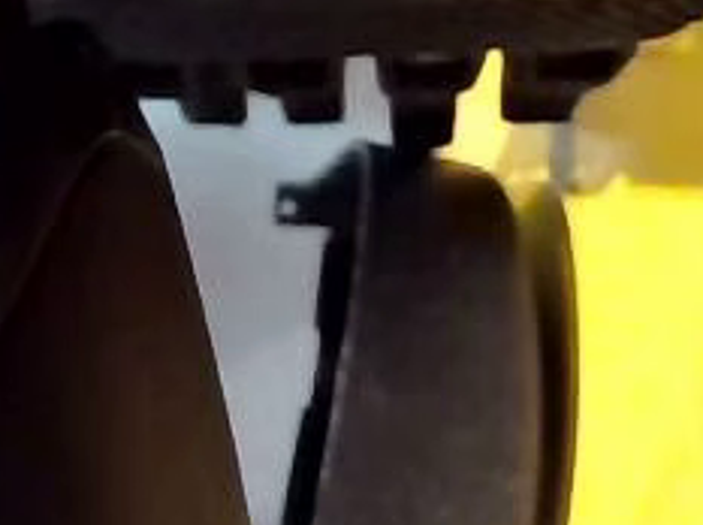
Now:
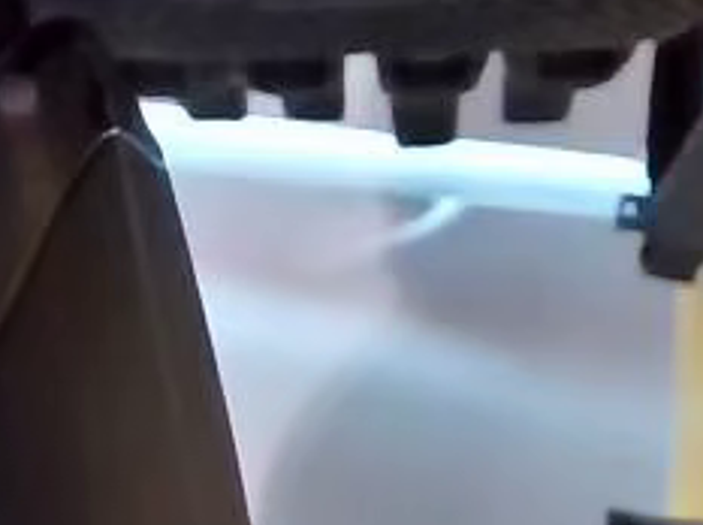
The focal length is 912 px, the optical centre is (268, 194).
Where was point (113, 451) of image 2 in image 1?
on the gripper
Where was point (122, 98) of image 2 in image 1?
on the gripper
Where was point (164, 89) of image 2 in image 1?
on the gripper
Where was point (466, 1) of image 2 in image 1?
on the gripper
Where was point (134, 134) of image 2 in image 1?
on the gripper
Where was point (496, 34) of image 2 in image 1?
on the gripper
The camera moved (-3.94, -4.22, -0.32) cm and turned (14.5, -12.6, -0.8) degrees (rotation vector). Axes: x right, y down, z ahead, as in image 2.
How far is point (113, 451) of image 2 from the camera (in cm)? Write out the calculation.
Match in image 1: it moves with the camera, so can't triangulate
Depth ≈ 6.6 cm
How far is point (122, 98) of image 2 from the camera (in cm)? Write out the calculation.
Match in image 1: it moves with the camera, so can't triangulate
Depth ≈ 8.0 cm
